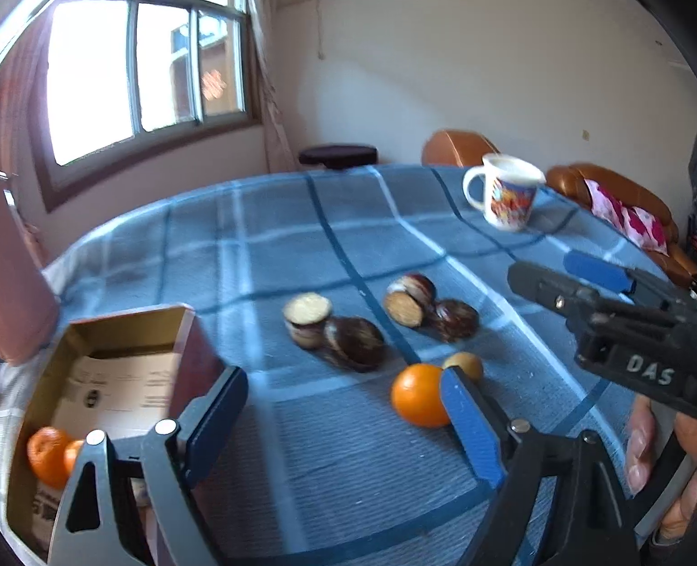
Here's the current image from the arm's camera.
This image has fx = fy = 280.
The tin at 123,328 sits 6.5 inches from the camera.
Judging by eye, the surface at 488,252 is 12.2 inches from the camera.
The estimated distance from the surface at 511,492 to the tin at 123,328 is 9.8 inches.
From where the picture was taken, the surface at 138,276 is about 10.4 inches away.
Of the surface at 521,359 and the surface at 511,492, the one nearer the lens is the surface at 511,492.
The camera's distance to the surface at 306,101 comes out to 81.5 inches.
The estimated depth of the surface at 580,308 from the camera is 3.3 inches.
